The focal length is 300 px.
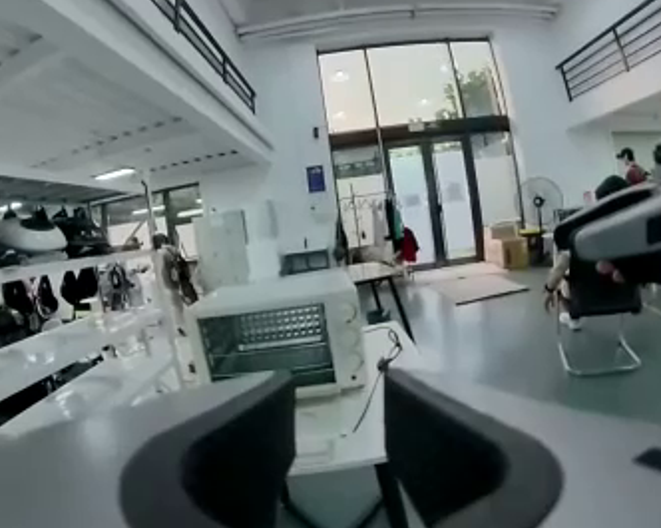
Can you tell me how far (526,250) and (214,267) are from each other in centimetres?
503.1

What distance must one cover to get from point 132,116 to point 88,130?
60.0 centimetres

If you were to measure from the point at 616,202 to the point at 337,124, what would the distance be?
17.173 ft

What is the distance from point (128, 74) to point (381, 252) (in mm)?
4113

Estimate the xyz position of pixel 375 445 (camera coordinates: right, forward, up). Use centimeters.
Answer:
(8.1, 52.8, -34.3)

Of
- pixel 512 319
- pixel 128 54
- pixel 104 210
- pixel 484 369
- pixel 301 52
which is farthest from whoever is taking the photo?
pixel 104 210

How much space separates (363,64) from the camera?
470.2 cm

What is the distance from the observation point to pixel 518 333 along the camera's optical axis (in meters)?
2.327

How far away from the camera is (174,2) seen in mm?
2100

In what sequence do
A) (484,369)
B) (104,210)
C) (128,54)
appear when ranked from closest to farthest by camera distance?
1. (128,54)
2. (484,369)
3. (104,210)

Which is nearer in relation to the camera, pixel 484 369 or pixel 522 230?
pixel 484 369

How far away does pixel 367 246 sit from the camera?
490.8 centimetres

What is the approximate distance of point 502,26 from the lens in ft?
13.725

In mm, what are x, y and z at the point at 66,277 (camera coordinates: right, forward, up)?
(-1781, 1680, -143)

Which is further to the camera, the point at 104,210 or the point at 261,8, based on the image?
the point at 104,210

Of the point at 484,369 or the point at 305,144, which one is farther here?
the point at 305,144

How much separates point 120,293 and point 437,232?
5.206 m

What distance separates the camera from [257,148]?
414.3 centimetres

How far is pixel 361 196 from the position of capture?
16.195 feet

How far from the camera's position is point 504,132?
4.785 meters

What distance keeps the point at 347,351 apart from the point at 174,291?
4237 mm

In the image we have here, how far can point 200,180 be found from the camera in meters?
4.900

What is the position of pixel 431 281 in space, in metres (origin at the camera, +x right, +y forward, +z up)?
(1.569, 4.578, -0.300)
